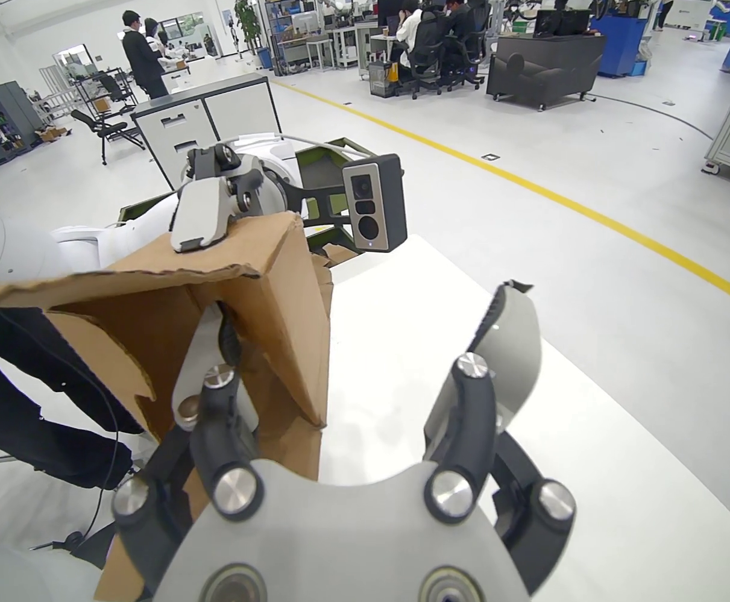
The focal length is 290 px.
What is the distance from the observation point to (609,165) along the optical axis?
222.0 cm

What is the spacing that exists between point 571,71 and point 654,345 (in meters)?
3.507

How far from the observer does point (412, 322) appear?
2.057 feet

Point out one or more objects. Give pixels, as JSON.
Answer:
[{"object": "carton", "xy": [162, 302]}, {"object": "top panel", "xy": [257, 235]}]

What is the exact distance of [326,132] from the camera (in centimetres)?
326.3

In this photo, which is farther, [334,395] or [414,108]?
[414,108]

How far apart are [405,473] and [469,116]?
412.1 centimetres

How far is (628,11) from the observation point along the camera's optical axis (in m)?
3.378

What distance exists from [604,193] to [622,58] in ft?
11.704

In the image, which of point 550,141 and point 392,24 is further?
point 392,24

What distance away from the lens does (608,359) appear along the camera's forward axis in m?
1.182

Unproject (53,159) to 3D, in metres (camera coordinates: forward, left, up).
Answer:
(3.715, 4.620, 2.086)

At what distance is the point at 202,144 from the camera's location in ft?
4.496

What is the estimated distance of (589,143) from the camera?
99.34 inches

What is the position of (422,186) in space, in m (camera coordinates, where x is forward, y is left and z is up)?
(2.323, -0.433, 0.925)

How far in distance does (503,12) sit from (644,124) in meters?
2.535

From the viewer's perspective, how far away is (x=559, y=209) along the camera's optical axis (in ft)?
6.247

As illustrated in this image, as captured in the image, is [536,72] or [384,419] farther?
[536,72]
